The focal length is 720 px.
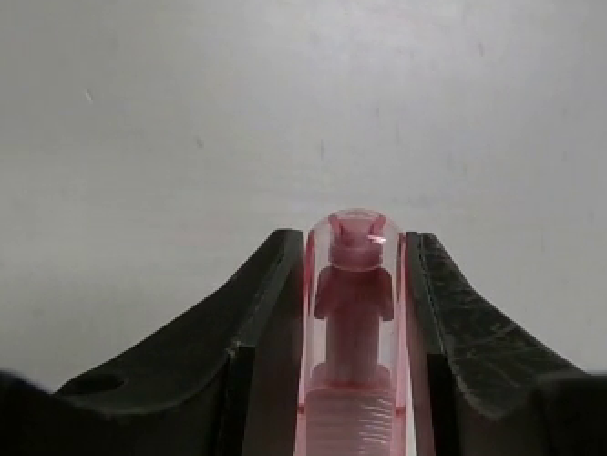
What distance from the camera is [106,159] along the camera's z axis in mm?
251

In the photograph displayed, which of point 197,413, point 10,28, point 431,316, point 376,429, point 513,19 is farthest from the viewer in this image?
point 513,19

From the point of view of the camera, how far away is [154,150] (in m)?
0.253

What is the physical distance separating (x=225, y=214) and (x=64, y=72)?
0.072m

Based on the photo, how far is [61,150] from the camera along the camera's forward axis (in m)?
0.247

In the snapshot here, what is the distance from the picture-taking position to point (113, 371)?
0.082 m

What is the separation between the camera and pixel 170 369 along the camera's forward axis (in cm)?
8.2

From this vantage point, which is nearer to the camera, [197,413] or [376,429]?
[197,413]

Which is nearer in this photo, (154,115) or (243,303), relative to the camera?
(243,303)

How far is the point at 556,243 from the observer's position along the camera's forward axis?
0.953ft

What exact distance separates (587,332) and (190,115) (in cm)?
18.7

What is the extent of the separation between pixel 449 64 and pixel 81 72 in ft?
0.442

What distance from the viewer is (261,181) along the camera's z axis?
26.2cm

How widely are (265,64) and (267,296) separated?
6.52 inches

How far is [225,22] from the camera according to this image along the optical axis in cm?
25.3

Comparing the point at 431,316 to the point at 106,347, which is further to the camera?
the point at 106,347

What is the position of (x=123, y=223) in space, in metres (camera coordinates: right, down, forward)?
(-0.061, -0.002, 0.254)

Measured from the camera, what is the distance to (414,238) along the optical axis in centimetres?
13.8

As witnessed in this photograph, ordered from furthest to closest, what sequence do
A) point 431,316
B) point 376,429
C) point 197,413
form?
1. point 376,429
2. point 431,316
3. point 197,413

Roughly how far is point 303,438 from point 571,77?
203 mm

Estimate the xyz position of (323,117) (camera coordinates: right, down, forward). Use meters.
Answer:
(0.008, -0.041, 0.264)

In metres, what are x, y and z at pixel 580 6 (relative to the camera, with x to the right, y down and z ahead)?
(0.115, -0.092, 0.281)

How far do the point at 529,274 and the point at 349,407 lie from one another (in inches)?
6.44
